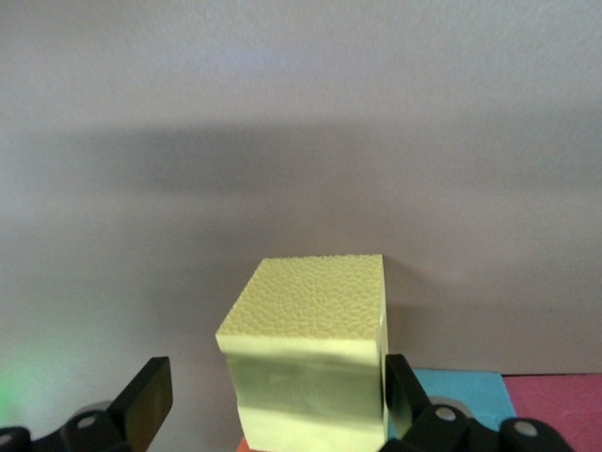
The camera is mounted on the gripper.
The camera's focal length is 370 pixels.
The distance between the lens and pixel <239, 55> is 15.1 centimetres.
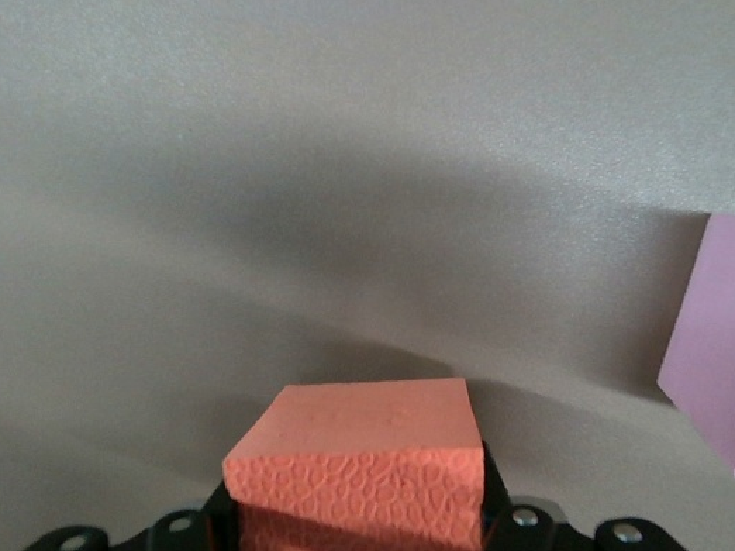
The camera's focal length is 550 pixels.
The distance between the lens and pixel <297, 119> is 18.8 centimetres.
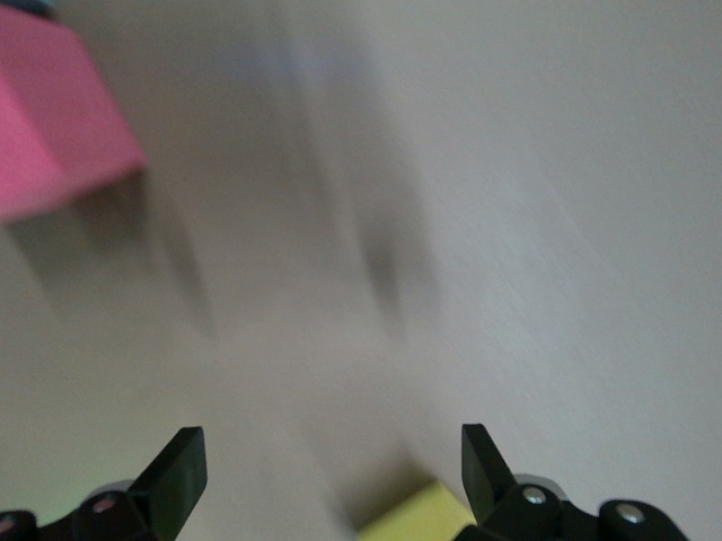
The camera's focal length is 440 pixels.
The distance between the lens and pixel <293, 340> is 22.3 centimetres.
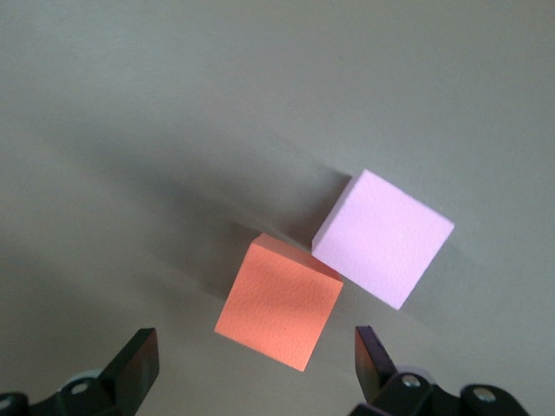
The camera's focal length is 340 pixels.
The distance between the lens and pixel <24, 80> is 26.8 centimetres.
